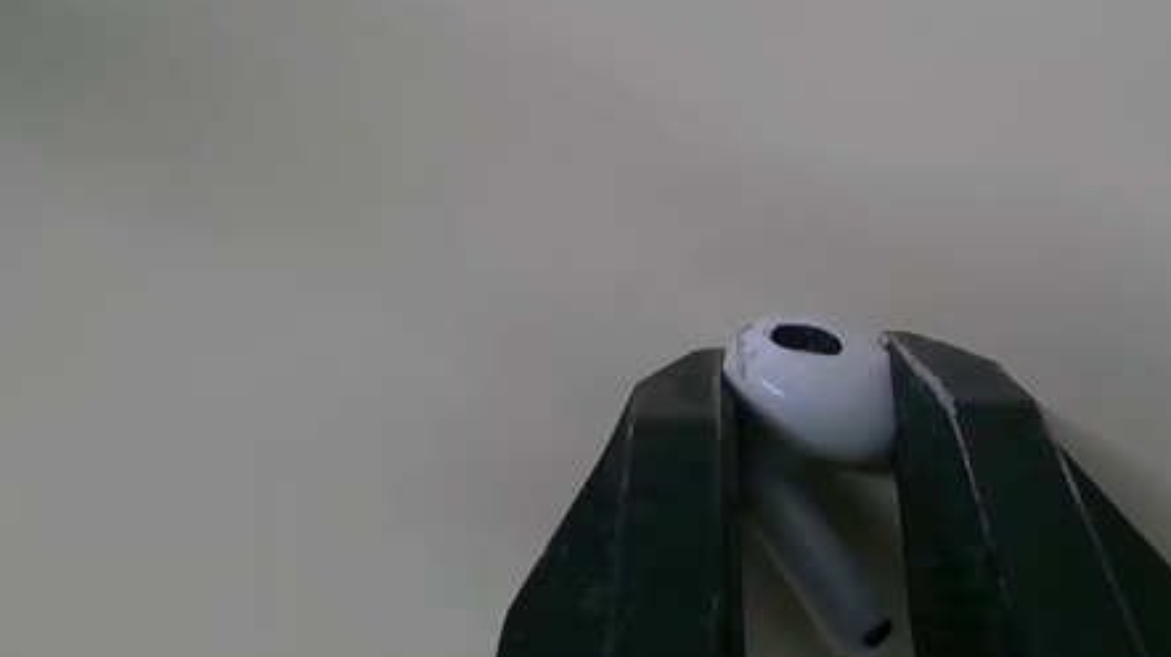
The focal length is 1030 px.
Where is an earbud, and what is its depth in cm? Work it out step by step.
Pixel: (812, 382)
Endpoints: (802, 318), (832, 651)
Size in pixels = √((832 - 802)² + (651 - 318)²) = 334 px
Real size ≈ 3.2 cm
Depth = focal length · real size / size in pixels = 1030 · 3.2 / 334 = 9.9 cm
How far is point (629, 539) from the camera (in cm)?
6.8
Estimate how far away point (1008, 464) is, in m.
0.07
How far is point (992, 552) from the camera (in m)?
0.07
